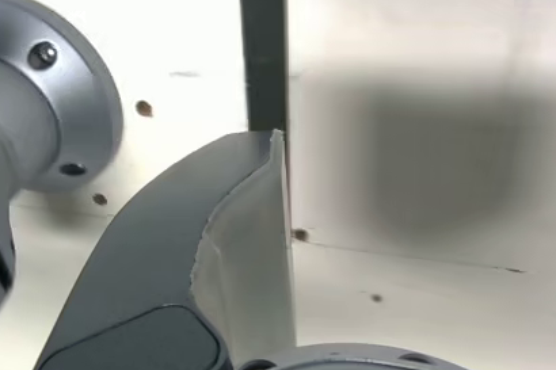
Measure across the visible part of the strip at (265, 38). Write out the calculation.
Real span: about 2.0 cm
Edges: (242, 38), (286, 38)
Span in the image = 286 - 242 = 44 px
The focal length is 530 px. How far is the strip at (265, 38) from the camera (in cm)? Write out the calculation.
Distance from the camera = focal length * real span / span in the image = 530 * 2.0 / 44 = 24.1 cm
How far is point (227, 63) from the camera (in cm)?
23.7
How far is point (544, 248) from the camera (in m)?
0.258
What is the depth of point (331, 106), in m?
0.239
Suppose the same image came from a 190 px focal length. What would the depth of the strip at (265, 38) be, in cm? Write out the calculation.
Distance from the camera = focal length * real span / span in the image = 190 * 2.0 / 44 = 8.6 cm
